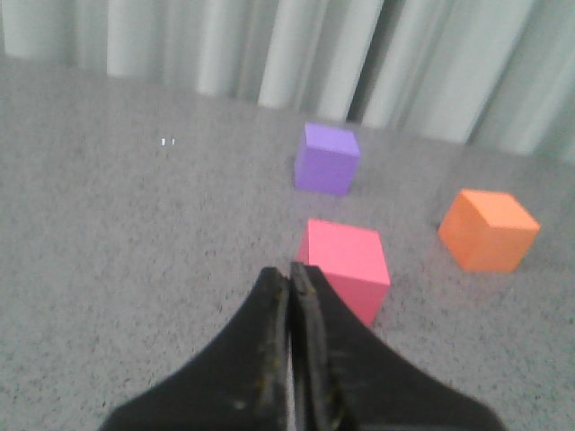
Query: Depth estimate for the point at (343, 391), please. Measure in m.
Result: Approximately 0.062 m.
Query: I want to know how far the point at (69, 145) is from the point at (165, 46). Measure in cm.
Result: Straight line: 26.3 cm.
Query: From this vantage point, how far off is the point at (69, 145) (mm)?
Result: About 471 mm.
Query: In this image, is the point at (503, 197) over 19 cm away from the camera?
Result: Yes
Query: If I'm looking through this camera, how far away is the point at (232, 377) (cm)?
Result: Looks like 6.7 cm.
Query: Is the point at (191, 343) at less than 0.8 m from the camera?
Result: Yes
